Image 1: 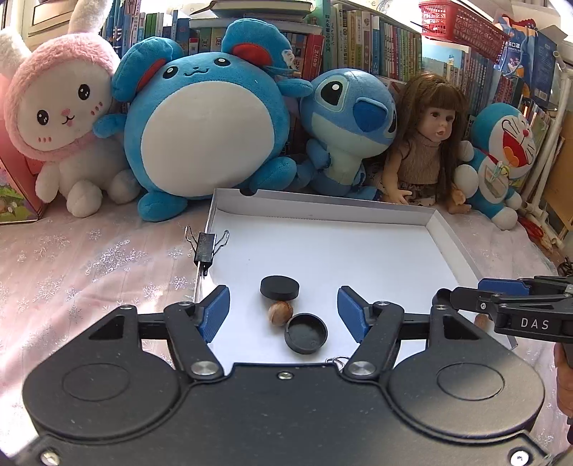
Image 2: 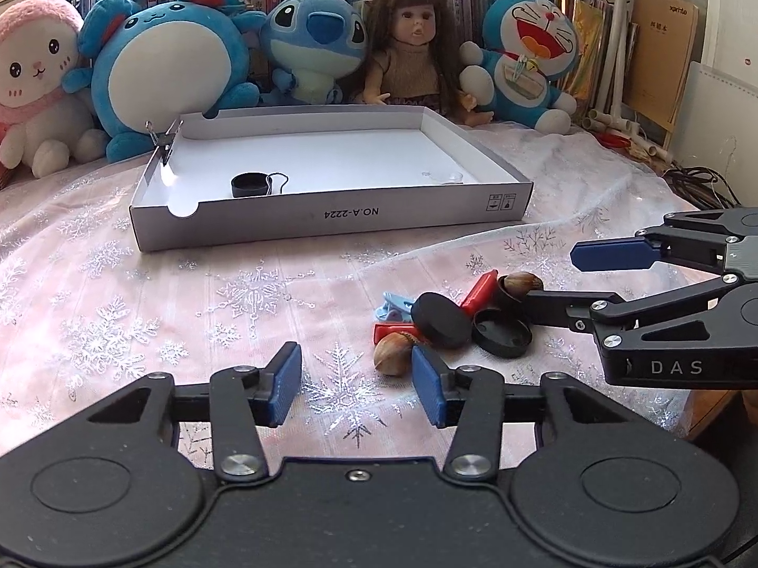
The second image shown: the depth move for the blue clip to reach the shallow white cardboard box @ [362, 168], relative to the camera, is farther
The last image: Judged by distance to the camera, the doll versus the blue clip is farther.
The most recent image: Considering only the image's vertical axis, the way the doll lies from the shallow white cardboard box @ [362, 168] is up.
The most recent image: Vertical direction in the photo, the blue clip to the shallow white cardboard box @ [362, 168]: up.
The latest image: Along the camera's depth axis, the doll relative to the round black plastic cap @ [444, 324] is farther.
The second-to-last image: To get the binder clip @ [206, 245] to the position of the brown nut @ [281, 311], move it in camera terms 6.3 cm to the right, 5.0 cm down and 1.6 cm back.
